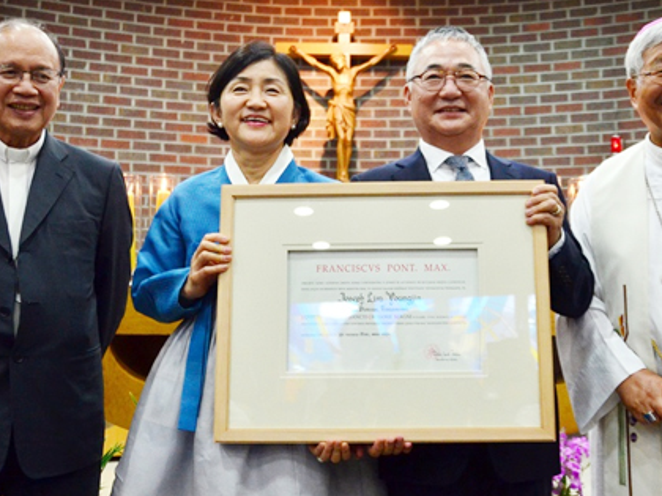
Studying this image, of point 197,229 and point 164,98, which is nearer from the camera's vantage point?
point 197,229

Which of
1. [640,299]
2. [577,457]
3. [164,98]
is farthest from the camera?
[164,98]

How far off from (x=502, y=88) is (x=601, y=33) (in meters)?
0.86

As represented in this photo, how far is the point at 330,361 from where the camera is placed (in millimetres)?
1829

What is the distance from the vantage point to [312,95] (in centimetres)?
658

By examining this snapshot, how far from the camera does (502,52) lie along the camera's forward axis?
647cm

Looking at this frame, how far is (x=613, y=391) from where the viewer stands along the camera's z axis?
6.73 ft

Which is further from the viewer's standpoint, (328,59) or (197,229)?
(328,59)

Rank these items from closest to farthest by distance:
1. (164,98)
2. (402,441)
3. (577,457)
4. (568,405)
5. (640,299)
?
(402,441) < (640,299) < (577,457) < (568,405) < (164,98)

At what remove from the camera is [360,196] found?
187cm

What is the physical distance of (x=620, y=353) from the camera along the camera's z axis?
2.04 meters

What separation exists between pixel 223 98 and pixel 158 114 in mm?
4504

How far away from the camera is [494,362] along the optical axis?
5.91ft

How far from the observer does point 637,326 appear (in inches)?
83.0

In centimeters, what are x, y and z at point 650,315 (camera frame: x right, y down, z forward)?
(83, 18, 211)

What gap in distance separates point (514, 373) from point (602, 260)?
0.59m

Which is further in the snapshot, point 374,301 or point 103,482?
point 103,482

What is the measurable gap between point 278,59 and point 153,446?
1.00 m

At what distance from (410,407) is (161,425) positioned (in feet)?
1.94

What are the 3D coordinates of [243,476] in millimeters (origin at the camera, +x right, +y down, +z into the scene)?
(-196, 513, 1857)

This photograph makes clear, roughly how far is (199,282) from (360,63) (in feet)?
16.0

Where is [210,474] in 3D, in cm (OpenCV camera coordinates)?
(-27, 51, 185)

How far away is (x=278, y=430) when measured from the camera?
180 centimetres
